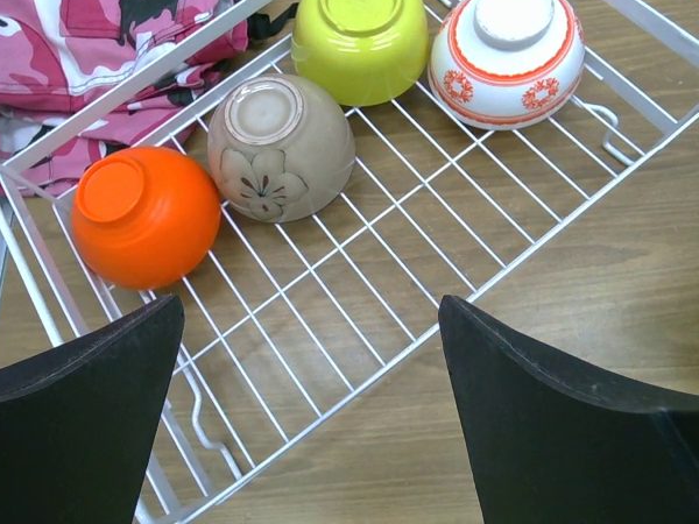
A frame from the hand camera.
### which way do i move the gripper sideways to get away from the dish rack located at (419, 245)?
left

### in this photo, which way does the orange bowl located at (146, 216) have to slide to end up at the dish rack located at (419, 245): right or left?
right

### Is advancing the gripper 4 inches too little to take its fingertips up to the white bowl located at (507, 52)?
Yes

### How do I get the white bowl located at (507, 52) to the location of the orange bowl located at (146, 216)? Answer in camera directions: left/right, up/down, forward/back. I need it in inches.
9.4 left, then 4.3 down, then 0.1 back

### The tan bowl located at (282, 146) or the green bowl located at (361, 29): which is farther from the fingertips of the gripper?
green bowl

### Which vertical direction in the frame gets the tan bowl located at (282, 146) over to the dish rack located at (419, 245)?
down

